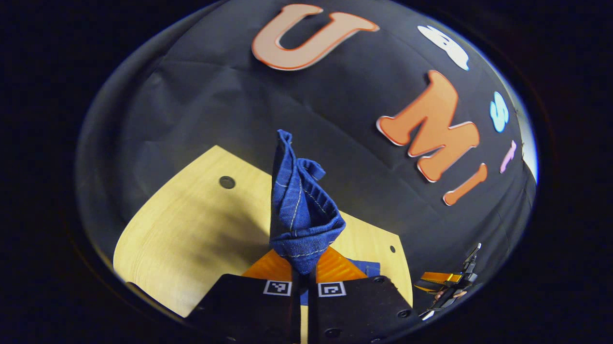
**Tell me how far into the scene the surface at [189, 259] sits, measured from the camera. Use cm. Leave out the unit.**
24.5

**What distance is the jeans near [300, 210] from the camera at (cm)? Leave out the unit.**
9.7

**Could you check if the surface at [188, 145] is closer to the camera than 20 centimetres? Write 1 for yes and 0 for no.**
0

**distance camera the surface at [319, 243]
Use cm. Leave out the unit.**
8.7

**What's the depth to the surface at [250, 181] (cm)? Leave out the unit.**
56.1

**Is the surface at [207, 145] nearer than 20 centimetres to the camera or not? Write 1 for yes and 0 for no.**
0

